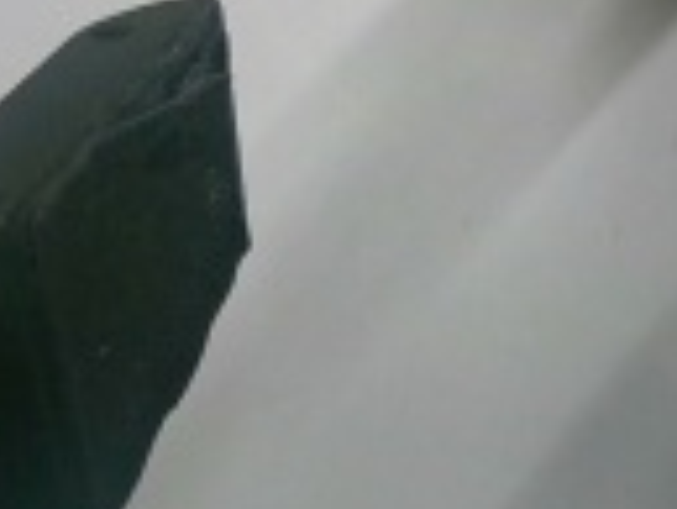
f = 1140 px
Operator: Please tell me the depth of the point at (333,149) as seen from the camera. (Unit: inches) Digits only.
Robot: 6.5
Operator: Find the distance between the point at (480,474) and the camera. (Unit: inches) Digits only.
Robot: 5.4
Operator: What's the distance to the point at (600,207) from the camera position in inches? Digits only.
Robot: 5.8
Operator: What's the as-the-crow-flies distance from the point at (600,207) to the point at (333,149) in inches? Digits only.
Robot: 1.6
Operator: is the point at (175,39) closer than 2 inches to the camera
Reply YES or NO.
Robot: NO
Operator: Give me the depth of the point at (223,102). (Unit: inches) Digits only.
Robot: 4.0
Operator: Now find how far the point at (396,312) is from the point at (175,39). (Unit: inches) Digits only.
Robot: 2.4
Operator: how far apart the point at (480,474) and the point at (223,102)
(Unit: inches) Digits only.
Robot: 2.3
